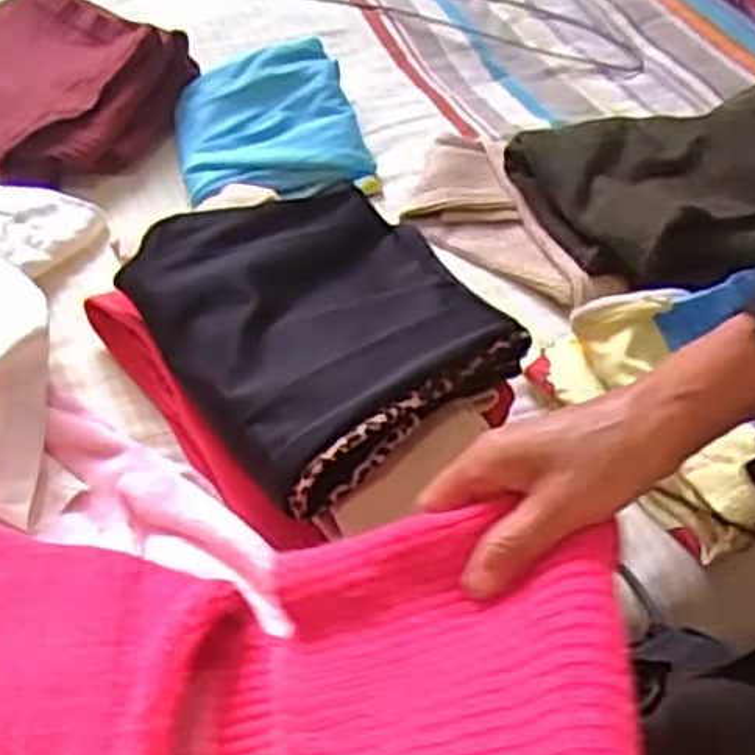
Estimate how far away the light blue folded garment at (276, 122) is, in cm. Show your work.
Edge pixels: (176, 141), (355, 112)
Real span ≈ 15.9 cm
Span in the image = √((355 - 176)² + (141 - 112)²) = 181 px
Focal length ≈ 940 px
Depth = focal length × real span / span in the image = 940 × 15.9 / 181 = 82.6 cm
